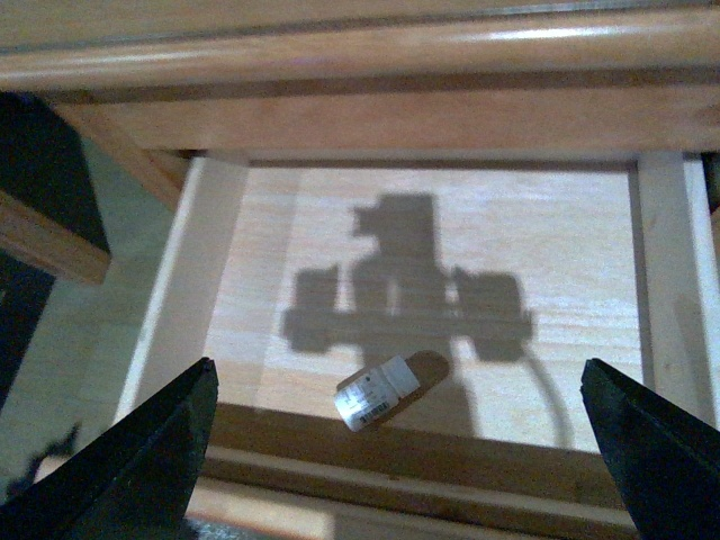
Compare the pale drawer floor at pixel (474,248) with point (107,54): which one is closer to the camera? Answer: Point (107,54).
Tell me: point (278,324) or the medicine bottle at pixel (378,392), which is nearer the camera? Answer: The medicine bottle at pixel (378,392).
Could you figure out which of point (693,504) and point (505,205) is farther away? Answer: Point (505,205).
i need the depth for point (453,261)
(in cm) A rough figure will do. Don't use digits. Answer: Thirty-four centimetres.
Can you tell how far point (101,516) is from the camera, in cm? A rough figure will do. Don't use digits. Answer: Six centimetres.
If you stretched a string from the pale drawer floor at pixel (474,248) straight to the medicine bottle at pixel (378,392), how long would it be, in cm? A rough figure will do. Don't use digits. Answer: Thirteen centimetres.
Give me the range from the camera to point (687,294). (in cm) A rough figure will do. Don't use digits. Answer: Twenty-five centimetres.
